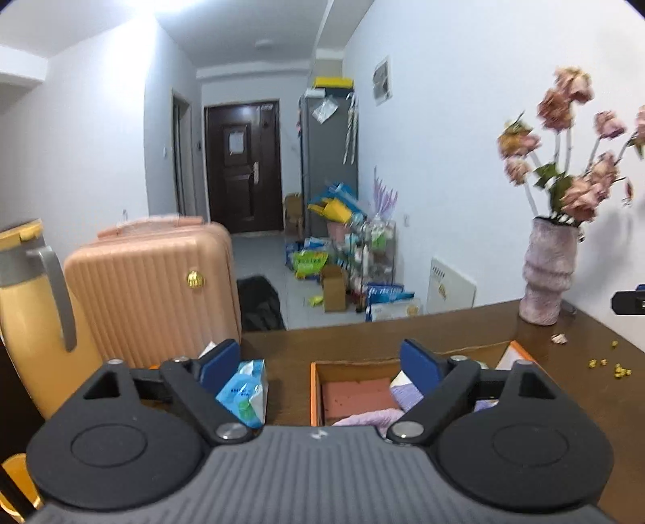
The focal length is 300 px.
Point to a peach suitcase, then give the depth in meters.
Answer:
(155, 282), 0.402 meters

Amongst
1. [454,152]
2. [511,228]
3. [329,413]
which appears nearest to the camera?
[329,413]

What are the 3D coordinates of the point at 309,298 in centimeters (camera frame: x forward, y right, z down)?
(248.3, -9.6, 25.0)

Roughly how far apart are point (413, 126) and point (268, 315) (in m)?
1.375

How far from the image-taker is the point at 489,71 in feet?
2.785

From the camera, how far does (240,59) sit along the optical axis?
3.396 meters

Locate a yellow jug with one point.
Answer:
(28, 319)

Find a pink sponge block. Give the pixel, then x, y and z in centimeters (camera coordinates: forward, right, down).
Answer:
(355,397), at (38.4, 4.7, 17.6)

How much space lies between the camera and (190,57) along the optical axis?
300.3cm

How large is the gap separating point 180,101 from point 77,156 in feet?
5.159

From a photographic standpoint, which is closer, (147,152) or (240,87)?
(147,152)

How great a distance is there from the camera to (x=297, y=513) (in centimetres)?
3.6

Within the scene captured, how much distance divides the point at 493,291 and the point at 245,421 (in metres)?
1.075

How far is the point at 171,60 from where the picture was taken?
245.9cm

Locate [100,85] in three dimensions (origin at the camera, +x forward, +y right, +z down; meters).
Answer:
(1.810, -2.021, -1.677)

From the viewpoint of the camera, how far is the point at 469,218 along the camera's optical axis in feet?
3.981

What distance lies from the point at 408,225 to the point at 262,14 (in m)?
2.565

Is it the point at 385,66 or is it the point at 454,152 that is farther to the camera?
the point at 385,66

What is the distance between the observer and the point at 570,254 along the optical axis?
0.487 m

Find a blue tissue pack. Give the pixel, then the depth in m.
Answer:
(244, 393), 0.363 m

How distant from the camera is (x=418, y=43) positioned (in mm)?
1313
